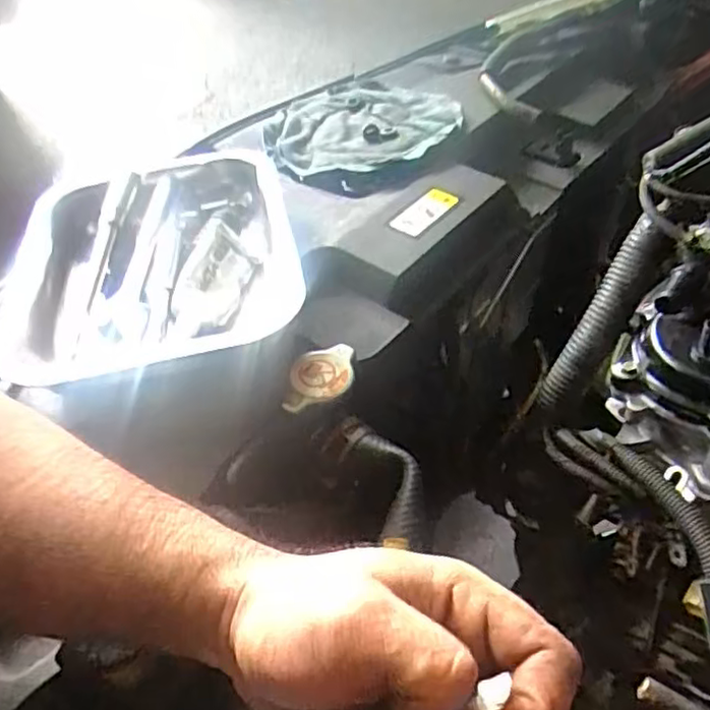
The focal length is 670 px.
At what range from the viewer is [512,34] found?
718 mm

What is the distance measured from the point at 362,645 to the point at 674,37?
78.6 centimetres

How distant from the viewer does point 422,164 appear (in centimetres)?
57.8

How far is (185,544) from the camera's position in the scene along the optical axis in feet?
0.82

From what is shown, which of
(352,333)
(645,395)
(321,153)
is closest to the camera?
(645,395)

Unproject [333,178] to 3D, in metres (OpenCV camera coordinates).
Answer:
(-0.019, -0.154, 0.586)

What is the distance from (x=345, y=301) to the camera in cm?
50.5

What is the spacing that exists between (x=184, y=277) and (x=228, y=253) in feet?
0.15

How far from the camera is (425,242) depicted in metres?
0.51

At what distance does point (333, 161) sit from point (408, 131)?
7.5 centimetres

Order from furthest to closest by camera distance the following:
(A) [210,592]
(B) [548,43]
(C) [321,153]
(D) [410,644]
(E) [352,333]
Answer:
(B) [548,43] > (C) [321,153] > (E) [352,333] > (A) [210,592] > (D) [410,644]

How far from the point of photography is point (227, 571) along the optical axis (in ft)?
0.79

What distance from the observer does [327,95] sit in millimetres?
671

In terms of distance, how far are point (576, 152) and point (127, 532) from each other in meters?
0.56

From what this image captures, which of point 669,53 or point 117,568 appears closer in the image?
point 117,568

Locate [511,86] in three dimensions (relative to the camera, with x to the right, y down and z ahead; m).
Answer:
(0.156, -0.268, 0.671)

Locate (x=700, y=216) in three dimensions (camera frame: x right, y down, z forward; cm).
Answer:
(23.1, -9.3, 45.0)

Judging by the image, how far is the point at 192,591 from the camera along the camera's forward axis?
239 mm

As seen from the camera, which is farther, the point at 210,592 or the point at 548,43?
the point at 548,43

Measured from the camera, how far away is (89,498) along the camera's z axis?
264 millimetres

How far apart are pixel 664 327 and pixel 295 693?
1.071 ft

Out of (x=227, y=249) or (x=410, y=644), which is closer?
(x=410, y=644)

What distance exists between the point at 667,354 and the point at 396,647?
295 mm
